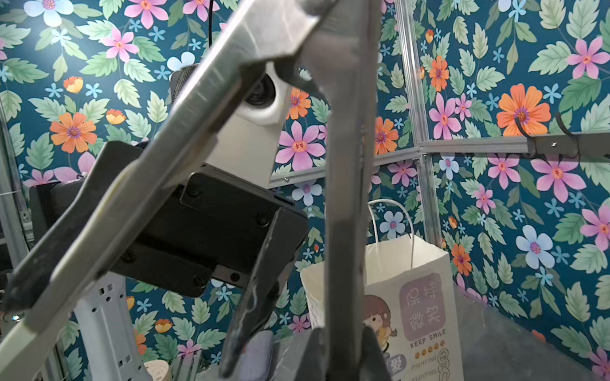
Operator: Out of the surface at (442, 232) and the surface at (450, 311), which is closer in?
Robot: surface at (450, 311)
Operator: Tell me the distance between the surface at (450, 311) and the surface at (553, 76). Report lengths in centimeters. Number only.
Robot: 42.0
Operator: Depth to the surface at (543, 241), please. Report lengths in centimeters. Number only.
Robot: 57.1
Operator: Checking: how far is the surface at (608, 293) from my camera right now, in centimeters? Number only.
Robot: 47.0
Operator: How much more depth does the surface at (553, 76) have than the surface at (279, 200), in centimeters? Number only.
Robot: 29.8
